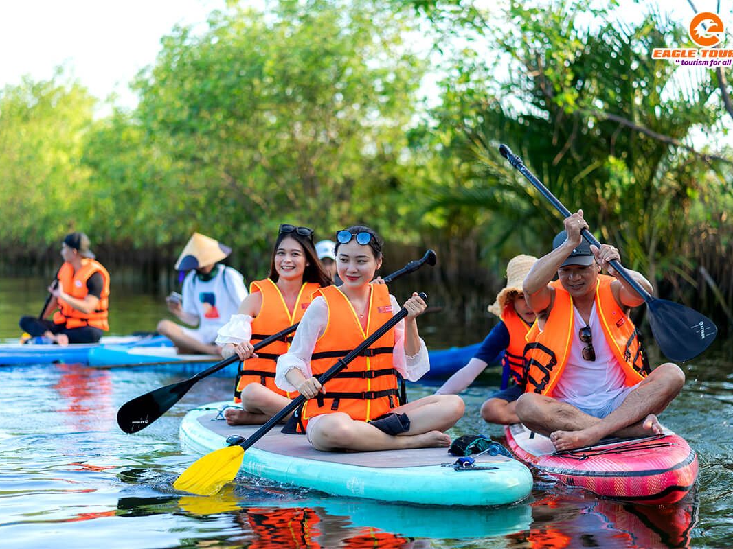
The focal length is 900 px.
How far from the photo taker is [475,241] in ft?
61.0

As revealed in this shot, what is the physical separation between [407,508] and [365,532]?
13.2 inches

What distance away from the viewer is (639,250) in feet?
37.1

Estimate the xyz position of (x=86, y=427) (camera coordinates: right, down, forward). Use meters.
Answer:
(-1.92, 1.05, 6.21)

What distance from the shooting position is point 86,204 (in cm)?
3285

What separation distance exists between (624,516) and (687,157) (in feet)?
27.6

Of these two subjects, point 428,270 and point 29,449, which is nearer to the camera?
point 29,449

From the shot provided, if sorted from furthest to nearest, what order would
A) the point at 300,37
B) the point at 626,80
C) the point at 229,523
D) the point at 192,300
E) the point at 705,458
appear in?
the point at 300,37
the point at 626,80
the point at 192,300
the point at 705,458
the point at 229,523

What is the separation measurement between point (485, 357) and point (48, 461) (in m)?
2.66

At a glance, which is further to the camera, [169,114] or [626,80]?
[169,114]

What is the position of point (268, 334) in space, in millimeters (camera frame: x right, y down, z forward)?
(-601, 368, 5533)

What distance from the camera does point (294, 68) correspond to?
17755 millimetres

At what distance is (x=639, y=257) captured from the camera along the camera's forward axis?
11.4m

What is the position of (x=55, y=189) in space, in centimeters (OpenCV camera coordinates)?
(-1297, -354, 3773)

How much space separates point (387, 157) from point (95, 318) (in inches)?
459

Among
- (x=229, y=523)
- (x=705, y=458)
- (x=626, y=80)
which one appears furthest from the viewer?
(x=626, y=80)

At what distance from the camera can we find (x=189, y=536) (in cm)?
385

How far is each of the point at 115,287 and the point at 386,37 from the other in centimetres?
1207

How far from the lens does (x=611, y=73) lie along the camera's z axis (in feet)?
36.3

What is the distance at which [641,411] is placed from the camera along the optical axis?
4515 millimetres

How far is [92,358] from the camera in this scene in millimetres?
8767

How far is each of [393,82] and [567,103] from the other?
26.1 feet

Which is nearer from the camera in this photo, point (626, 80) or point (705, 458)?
point (705, 458)
